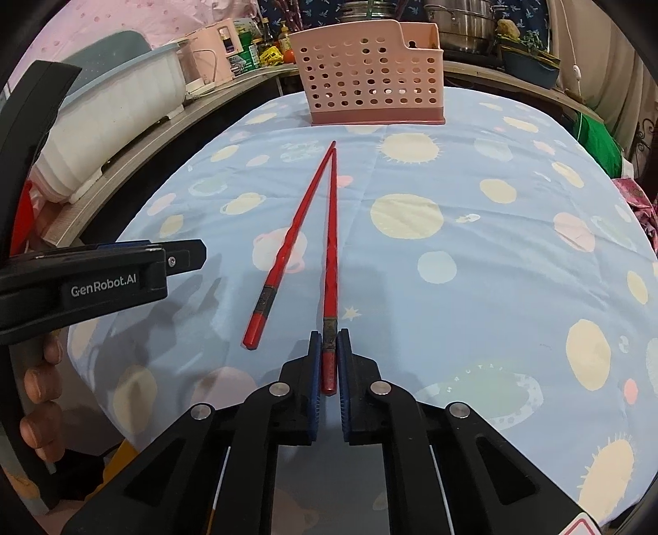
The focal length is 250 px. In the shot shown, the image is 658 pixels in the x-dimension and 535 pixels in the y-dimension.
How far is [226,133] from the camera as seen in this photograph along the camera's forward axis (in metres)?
0.385

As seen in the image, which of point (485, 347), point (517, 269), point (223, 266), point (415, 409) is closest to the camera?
point (415, 409)

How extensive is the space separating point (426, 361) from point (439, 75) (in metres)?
0.313

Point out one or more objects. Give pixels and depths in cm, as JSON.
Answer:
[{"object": "pink perforated utensil holder", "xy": [370, 78], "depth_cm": 23.6}]

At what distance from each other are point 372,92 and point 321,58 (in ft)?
0.256

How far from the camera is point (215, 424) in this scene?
0.061 metres

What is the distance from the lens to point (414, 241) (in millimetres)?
160

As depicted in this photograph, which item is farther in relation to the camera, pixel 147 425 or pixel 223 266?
pixel 223 266

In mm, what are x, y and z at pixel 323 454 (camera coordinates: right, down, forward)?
(-4, 81, 96)

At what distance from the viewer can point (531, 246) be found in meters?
0.138

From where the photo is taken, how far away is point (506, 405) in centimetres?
9.0

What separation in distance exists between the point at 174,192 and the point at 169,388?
266 mm

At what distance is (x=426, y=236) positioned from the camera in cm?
16.1

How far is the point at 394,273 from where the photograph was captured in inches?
5.82

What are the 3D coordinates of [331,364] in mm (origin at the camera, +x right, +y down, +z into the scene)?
(0, 42, 117)

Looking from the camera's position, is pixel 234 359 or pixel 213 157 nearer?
pixel 234 359

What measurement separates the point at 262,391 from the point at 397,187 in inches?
7.14

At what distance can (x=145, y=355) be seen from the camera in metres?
0.144
